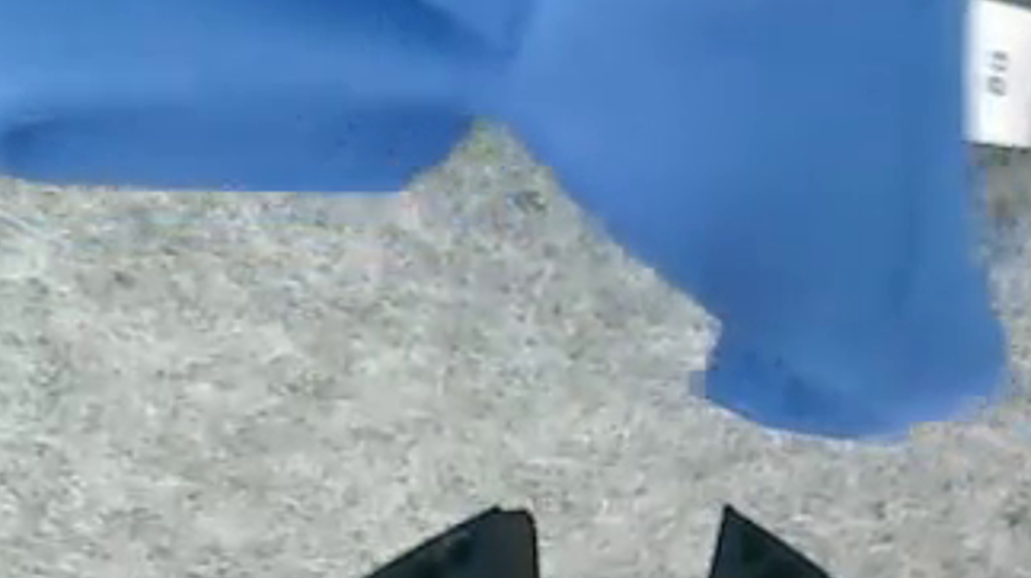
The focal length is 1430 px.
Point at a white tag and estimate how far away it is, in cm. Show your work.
Location: (1007, 71)
Opposite edges: (1002, 145), (1009, 4)
Apparent size = sqrt((1009 - 1002)^2 + (145 - 4)^2) = 141 px
Real size: about 1.7 cm
Distance from the camera = focal length * real size / apparent size = 1430 * 1.7 / 141 = 17.2 cm
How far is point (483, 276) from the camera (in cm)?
19.5
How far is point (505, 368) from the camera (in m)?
0.203
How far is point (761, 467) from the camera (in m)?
0.210
